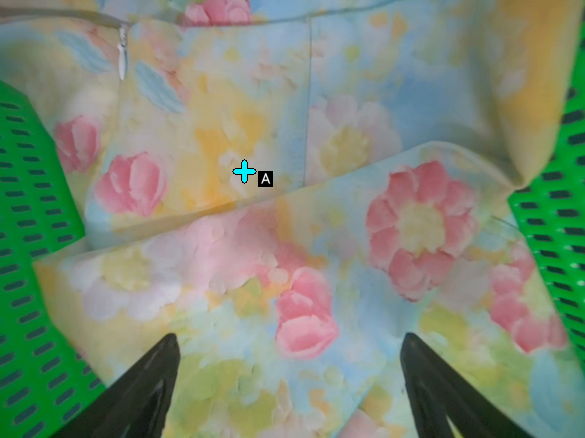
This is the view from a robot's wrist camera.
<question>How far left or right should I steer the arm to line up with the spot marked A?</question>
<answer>Left by 2.5 centimetres</answer>
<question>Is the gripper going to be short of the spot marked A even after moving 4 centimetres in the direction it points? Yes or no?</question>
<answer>Yes</answer>
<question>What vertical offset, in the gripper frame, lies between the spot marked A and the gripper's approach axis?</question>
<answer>Up by 4.6 centimetres</answer>
